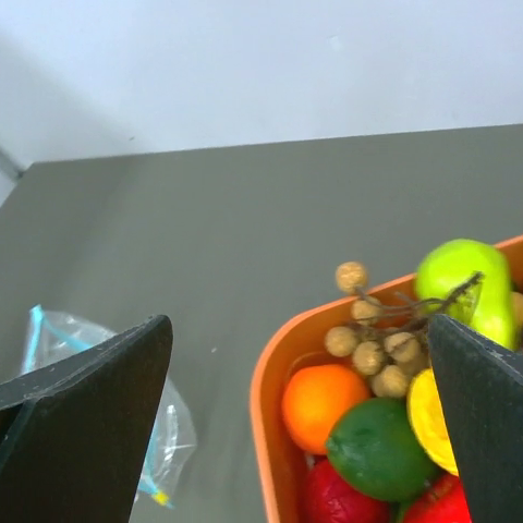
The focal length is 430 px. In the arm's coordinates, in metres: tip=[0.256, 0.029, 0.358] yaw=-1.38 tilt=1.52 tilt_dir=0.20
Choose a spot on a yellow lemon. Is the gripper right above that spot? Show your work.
Yellow lemon: pixel (425, 413)
Going straight down, the gripper lands at: (361, 442)
Gap right in the image: about 0.043 m
Gap up in the image: about 0.010 m
Image right, in the arm's axes = (cos(yaw), sin(yaw)) = (cos(-1.38), sin(-1.38)) = (0.190, -0.982)
Image up, in the arm's axes = (-sin(yaw), cos(yaw)) = (0.982, 0.190)
Move = gap right * image right + gap up * image up = 0.043 * (0.190, -0.982) + 0.010 * (0.982, 0.190) = (0.018, -0.040) m
Target = tip + move = (0.256, 0.029) + (0.018, -0.040) = (0.274, -0.011) m
Length of the move = sqrt(0.018^2 + (-0.040)^2) = 0.044 m
Lined up (within 0.02 m)? 0.044 >= 0.02, so no
